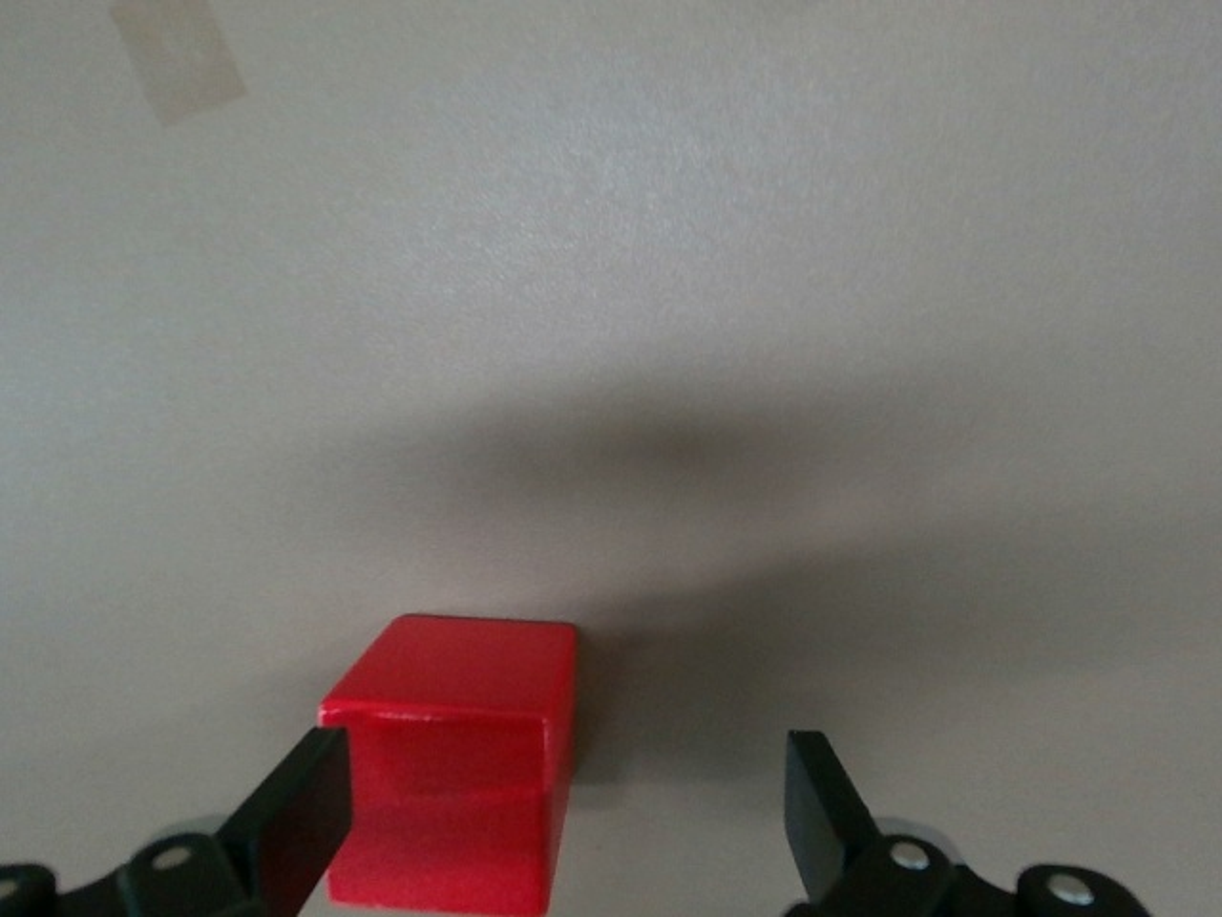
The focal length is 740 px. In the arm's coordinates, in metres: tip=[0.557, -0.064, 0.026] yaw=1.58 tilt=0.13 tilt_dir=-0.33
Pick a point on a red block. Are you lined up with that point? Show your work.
Red block: pixel (451, 707)
Going straight down, the gripper lands at: (570, 746)
Gap right in the picture ≈ -0.024 m
Gap up in the picture ≈ 0.014 m
Picture right, in the arm's axes = (cos(yaw), sin(yaw)) = (cos(1.58), sin(1.58)) = (-0.009, 1.000)
Picture up, in the arm's axes = (-sin(yaw), cos(yaw)) = (-1.000, -0.009)
Move = gap right * picture right + gap up * picture up = -0.024 * (-0.009, 1.000) + 0.014 * (-1.000, -0.009) = (-0.014, -0.024) m
Target = tip + move = (0.557, -0.064) + (-0.014, -0.024) = (0.543, -0.088) m
Length of the move = sqrt((-0.014)^2 + (-0.024)^2) = 0.028 m
Lined up (within 0.02 m)? 0.028 >= 0.02, so no
